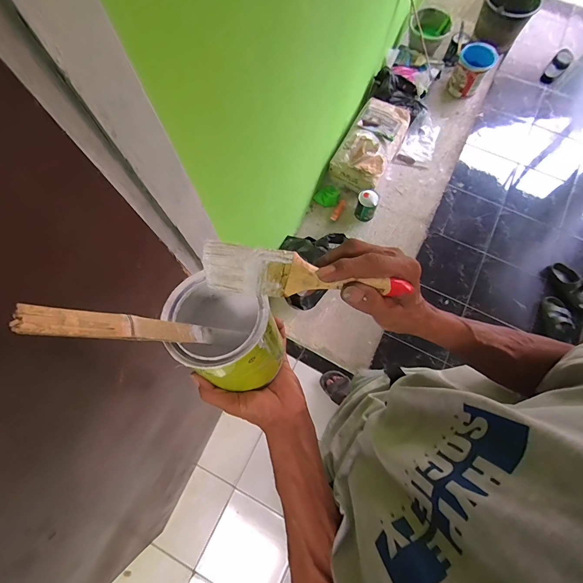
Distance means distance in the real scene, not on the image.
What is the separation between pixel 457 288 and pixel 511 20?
1.783 m

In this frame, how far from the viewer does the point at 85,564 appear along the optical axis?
0.816 m

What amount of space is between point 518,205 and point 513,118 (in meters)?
0.614

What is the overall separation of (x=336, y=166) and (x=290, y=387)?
1493mm

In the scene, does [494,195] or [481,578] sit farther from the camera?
[494,195]

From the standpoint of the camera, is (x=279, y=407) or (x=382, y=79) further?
(x=382, y=79)

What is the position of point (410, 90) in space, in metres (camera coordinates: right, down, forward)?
(0.656, -1.107, 1.811)

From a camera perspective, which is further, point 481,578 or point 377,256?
point 377,256

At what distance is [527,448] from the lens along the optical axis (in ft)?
0.720

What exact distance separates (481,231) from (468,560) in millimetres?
1733

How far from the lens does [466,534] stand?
0.691ft

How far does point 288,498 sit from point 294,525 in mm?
26

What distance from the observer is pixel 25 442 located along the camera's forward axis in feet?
1.309

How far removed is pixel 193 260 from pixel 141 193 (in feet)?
0.694

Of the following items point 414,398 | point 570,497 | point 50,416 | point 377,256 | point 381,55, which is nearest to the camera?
point 570,497

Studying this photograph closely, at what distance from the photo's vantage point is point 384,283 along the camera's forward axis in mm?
284

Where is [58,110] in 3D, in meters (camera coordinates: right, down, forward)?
(-0.208, -0.161, 0.293)

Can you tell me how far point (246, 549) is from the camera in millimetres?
1303

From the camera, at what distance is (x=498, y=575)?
0.180m

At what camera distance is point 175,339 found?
30.2cm

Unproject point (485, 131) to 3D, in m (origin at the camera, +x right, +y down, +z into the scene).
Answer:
(1.121, -0.927, 1.900)

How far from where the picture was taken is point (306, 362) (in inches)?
57.18

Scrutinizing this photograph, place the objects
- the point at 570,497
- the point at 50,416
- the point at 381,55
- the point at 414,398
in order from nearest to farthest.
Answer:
the point at 570,497 → the point at 414,398 → the point at 50,416 → the point at 381,55
